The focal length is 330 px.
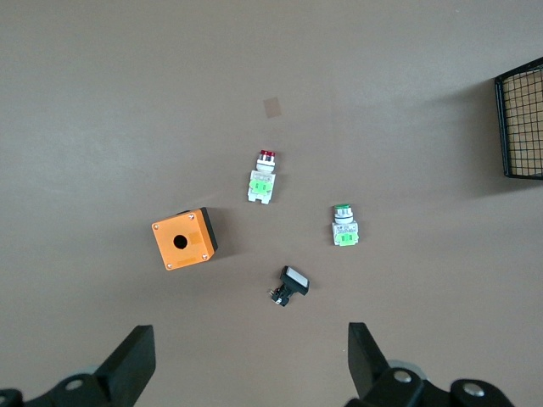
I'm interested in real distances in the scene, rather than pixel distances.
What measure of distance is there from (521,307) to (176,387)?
62.3 centimetres

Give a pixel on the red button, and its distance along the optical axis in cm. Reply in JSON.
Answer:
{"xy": [264, 176], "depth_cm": 51.3}

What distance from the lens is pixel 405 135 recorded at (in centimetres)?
51.7

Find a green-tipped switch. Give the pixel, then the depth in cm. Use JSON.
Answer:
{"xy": [342, 225], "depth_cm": 51.7}

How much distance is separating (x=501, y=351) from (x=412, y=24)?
22.05 inches

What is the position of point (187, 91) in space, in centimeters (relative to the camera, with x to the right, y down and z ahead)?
(-13.9, -18.5, 52.2)

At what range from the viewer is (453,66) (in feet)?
1.634

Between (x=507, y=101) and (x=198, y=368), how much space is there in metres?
0.677

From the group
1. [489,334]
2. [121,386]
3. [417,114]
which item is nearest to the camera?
[121,386]

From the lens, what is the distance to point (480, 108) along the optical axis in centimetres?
50.5

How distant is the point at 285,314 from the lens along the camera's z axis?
57.1cm

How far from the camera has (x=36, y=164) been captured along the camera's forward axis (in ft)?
1.812

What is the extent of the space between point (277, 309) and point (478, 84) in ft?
1.583

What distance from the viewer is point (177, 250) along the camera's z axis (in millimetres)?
497

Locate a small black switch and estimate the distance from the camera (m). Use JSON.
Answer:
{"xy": [291, 286], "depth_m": 0.530}

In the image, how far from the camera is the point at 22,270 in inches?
22.95

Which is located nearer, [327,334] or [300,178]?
[300,178]

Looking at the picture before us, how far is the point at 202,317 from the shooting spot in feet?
1.903

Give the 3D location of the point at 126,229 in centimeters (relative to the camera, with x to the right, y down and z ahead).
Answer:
(-25.3, 3.8, 56.2)
